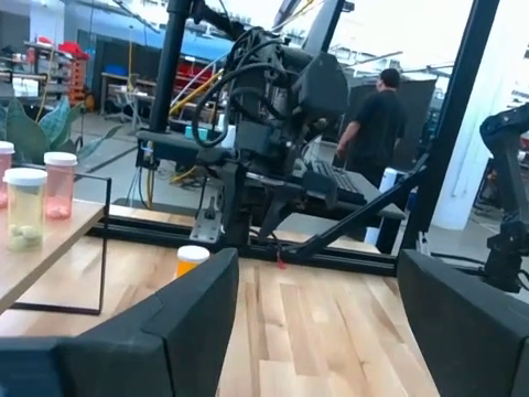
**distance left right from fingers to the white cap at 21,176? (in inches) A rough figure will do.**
8 in left to line up with the white cap at 21,176.

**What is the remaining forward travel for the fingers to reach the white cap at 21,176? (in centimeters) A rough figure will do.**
Estimated 16 cm.

